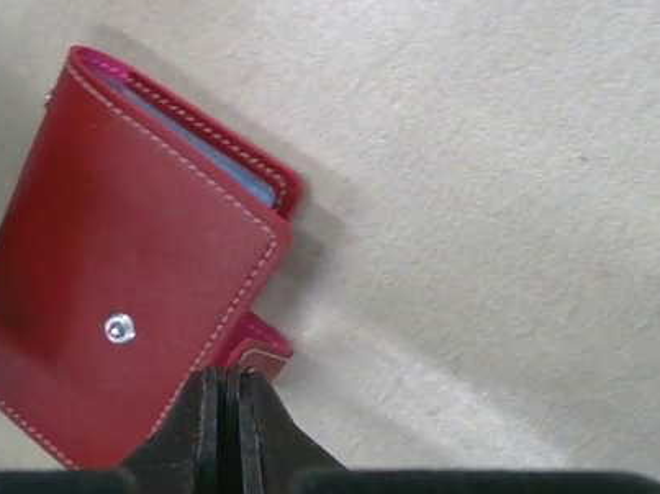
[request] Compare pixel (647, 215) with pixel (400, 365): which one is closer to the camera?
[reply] pixel (647, 215)
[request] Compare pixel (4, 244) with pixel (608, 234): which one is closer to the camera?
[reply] pixel (608, 234)
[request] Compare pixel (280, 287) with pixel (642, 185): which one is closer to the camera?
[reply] pixel (642, 185)
